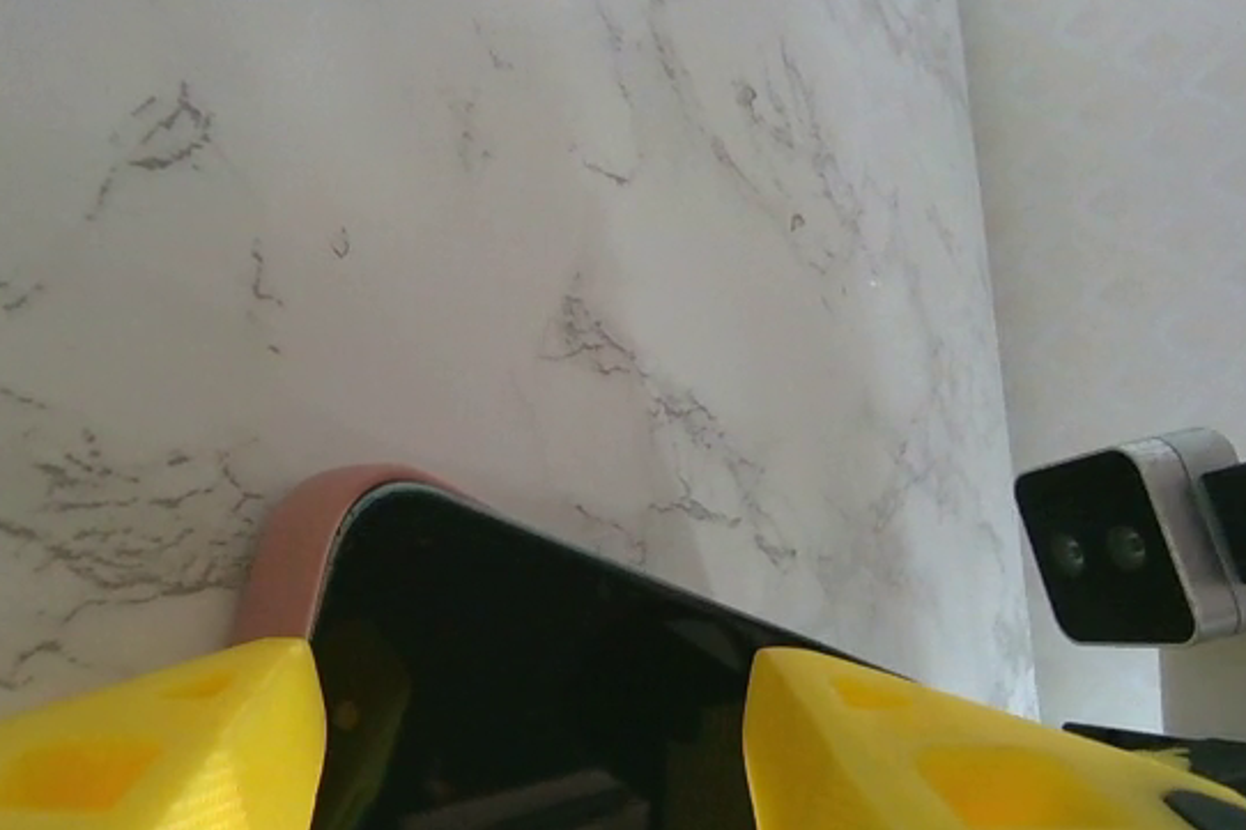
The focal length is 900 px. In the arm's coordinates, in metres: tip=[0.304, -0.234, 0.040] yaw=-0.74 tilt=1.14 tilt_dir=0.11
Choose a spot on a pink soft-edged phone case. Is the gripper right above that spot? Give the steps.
Pink soft-edged phone case: pixel (288, 571)
Spot straight below the gripper: (378, 682)
Error right in the image ≈ -0.011 m
Error up in the image ≈ 0.013 m
Image right, in the arm's axes = (cos(yaw), sin(yaw)) = (cos(-0.74), sin(-0.74)) = (0.738, -0.674)
Image up, in the arm's axes = (-sin(yaw), cos(yaw)) = (0.674, 0.738)
Move = error right × image right + error up × image up = -0.011 × (0.738, -0.674) + 0.013 × (0.674, 0.738) = (0.001, 0.017) m
Goal = tip + move = (0.304, -0.234) + (0.001, 0.017) = (0.305, -0.217) m
Distance to move = √(0.001² + 0.017²) = 0.017 m
Lined up (within 0.02 m)? 0.017 < 0.02, so yes
